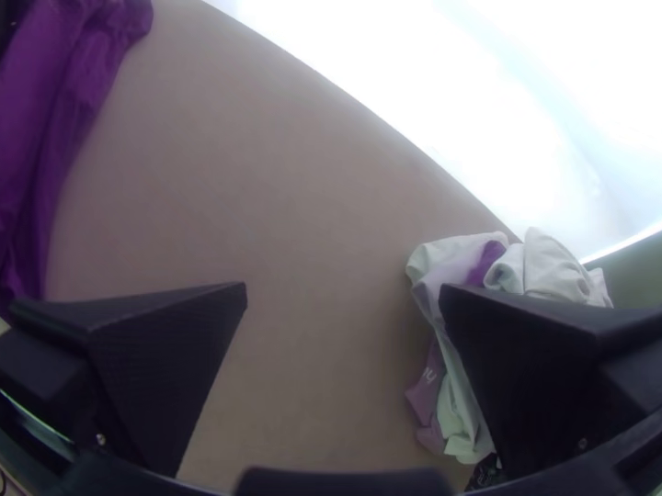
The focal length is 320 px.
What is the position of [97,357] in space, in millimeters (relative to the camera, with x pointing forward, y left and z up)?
(44, 43, -22)

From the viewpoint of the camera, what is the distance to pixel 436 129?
0.669 metres

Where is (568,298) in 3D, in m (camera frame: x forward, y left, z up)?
(0.253, -0.240, -0.060)

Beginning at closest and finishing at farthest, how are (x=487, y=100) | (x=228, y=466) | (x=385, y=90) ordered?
(x=228, y=466) → (x=487, y=100) → (x=385, y=90)

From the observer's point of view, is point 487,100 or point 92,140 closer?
point 92,140

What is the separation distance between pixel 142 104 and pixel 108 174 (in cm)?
11.1

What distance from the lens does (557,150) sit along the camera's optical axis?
529mm

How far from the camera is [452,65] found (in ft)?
1.738

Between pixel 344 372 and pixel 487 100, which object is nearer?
pixel 344 372

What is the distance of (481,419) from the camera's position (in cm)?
29.6

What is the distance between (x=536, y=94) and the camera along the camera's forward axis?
18.58 inches

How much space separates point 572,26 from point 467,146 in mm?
380

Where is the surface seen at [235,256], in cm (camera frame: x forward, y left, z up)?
(32.9, 10.2, -1.1)

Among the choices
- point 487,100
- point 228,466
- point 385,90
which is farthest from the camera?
point 385,90

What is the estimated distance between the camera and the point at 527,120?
1.726 feet

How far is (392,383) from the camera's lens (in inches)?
13.77

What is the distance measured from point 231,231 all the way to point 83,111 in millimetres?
245

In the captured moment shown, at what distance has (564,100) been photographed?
0.441 metres

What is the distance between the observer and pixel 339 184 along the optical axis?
1.335ft

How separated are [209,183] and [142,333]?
0.314 meters

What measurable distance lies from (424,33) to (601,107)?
39.7cm

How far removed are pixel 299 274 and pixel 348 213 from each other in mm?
105
